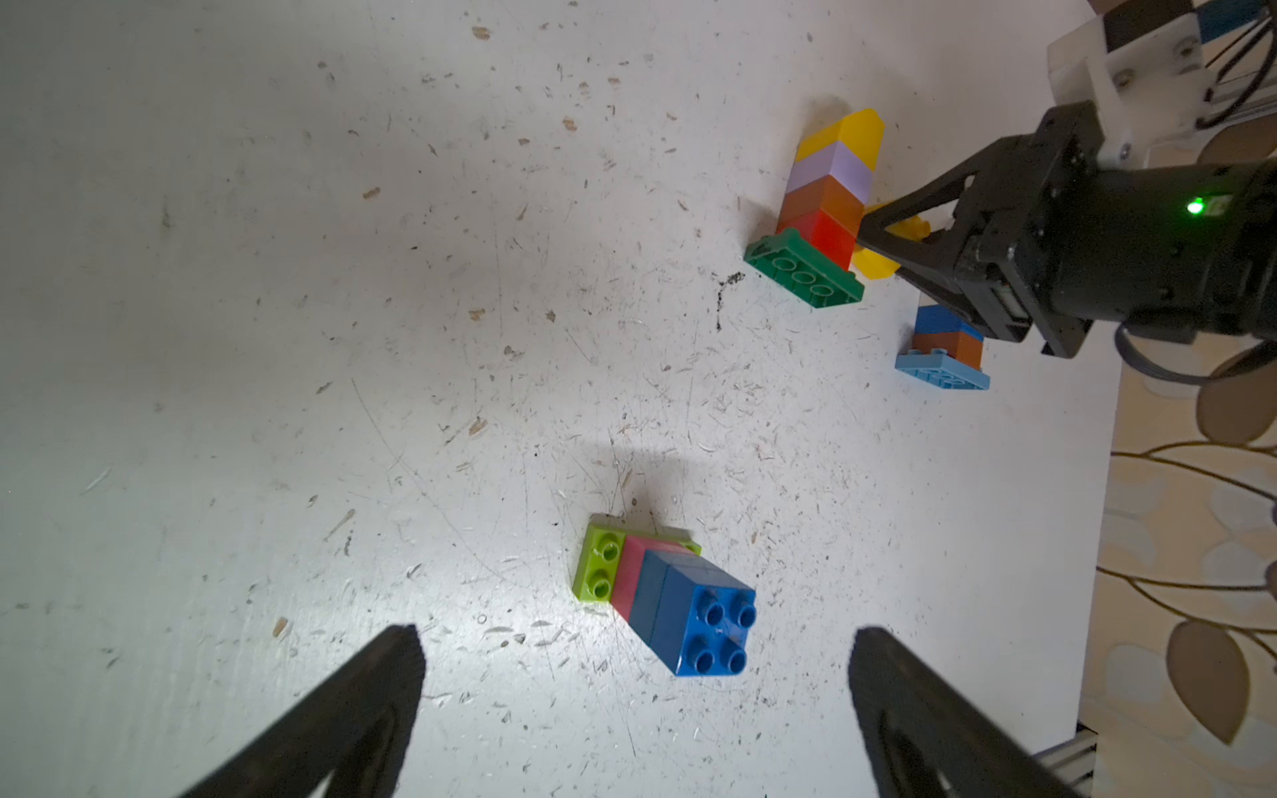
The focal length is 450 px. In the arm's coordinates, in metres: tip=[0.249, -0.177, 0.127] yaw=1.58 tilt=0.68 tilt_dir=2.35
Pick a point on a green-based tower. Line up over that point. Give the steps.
Green-based tower: pixel (823, 206)
Spot straight below the gripper: (505, 520)
Gap right in the image ≈ 0.157 m
Gap up in the image ≈ 0.143 m
Image right, in the arm's axes = (cos(yaw), sin(yaw)) = (cos(1.58), sin(1.58)) = (-0.009, 1.000)
Image up, in the arm's axes = (-sin(yaw), cos(yaw)) = (-1.000, -0.009)
Move = gap right × image right + gap up × image up = 0.157 × (-0.009, 1.000) + 0.143 × (-1.000, -0.009) = (-0.144, 0.156) m
Target = tip + move = (0.249, -0.177) + (-0.144, 0.156) = (0.105, -0.021) m
Length of the move = √((-0.144)² + 0.156²) = 0.212 m
Lined up before moving (within 0.02 m)? 0.212 ≥ 0.02, so no
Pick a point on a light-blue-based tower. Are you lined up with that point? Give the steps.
Light-blue-based tower: pixel (943, 340)
Spot straight below the gripper: (505, 520)
Gap right in the image ≈ 0.290 m
Gap up in the image ≈ 0.083 m
Image right, in the arm's axes = (cos(yaw), sin(yaw)) = (cos(1.58), sin(1.58)) = (-0.009, 1.000)
Image up, in the arm's axes = (-sin(yaw), cos(yaw)) = (-1.000, -0.009)
Move = gap right × image right + gap up × image up = 0.290 × (-0.009, 1.000) + 0.083 × (-1.000, -0.009) = (-0.086, 0.289) m
Target = tip + move = (0.249, -0.177) + (-0.086, 0.289) = (0.163, 0.112) m
Length of the move = √((-0.086)² + 0.289²) = 0.302 m
Lined up (within 0.02 m)? 0.302 ≥ 0.02, so no
